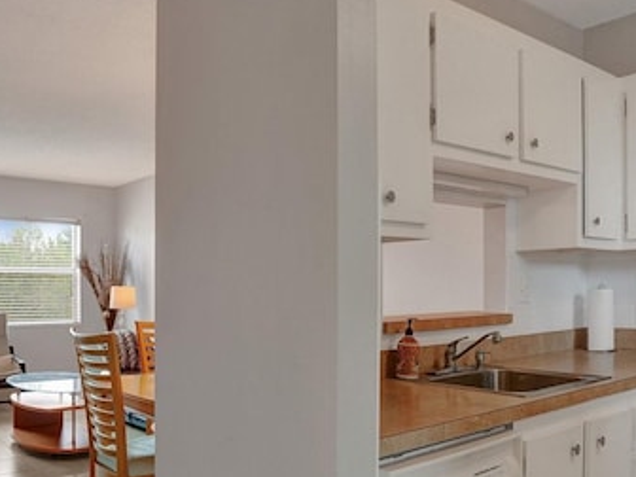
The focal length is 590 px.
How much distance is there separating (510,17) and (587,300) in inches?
58.0

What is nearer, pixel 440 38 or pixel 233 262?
pixel 233 262

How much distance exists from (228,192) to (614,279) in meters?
2.56

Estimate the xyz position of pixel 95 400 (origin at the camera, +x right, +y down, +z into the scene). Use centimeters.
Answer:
(-104, 76, 261)

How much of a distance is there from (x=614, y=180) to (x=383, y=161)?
164 centimetres

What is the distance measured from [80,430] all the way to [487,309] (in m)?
3.39

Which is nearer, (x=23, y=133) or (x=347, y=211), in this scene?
(x=347, y=211)

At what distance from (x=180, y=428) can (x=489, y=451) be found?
824 millimetres

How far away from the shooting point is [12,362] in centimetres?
562

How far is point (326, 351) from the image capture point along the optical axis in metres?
1.20

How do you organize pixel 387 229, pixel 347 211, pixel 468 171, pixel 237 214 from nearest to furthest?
pixel 347 211 < pixel 237 214 < pixel 387 229 < pixel 468 171

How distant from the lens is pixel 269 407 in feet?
4.34

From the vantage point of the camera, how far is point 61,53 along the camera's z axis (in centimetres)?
309

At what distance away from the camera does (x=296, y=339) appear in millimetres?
1271

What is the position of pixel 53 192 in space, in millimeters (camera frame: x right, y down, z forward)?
(-3144, -551, 6728)

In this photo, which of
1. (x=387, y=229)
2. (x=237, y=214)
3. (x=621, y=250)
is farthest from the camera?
(x=621, y=250)

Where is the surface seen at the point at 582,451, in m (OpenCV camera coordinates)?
(0.83, 0.69, 1.99)

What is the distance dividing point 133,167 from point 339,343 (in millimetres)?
5347

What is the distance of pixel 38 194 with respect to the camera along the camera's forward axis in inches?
259

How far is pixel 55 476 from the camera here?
3.65 m

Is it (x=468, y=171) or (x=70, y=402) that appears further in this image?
(x=70, y=402)

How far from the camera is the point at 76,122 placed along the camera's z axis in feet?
14.3

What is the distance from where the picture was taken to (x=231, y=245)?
4.78ft
